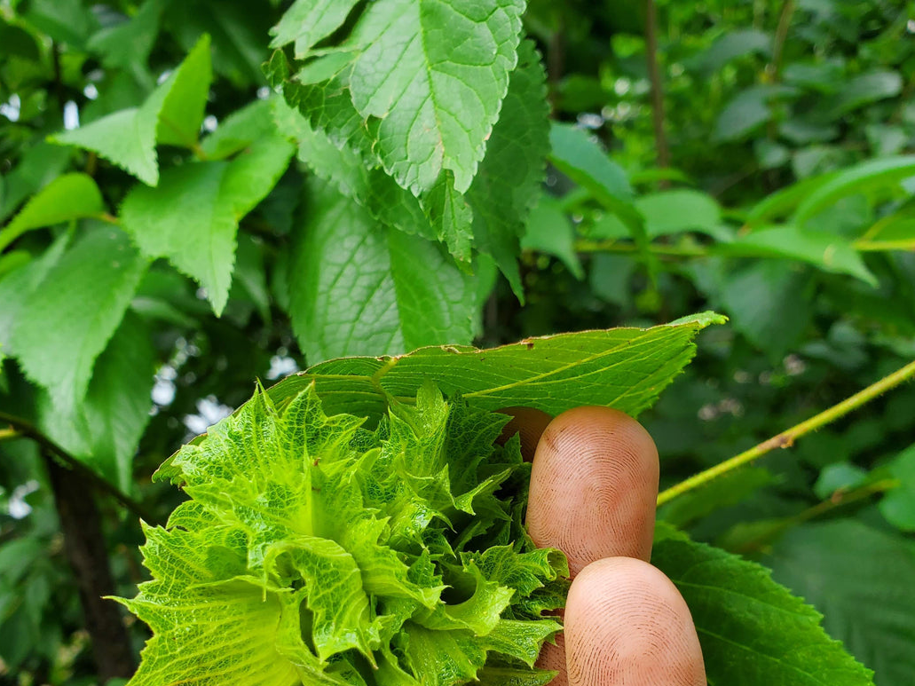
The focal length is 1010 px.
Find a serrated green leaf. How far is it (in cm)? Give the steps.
Location: (516, 371)
Opposite edges: (270, 390), (693, 356)
Apparent size = √((693 - 270)² + (390 - 356)²) = 424 px
Physical size ≈ 7.0 cm
Distance from the camera = focal length · physical size / apparent size = 1010 · 7.0 / 424 = 16.7 cm
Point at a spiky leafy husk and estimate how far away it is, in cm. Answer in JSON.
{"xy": [351, 615], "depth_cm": 15.5}
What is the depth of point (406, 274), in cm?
19.2
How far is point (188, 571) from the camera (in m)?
0.16
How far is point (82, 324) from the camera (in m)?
0.21
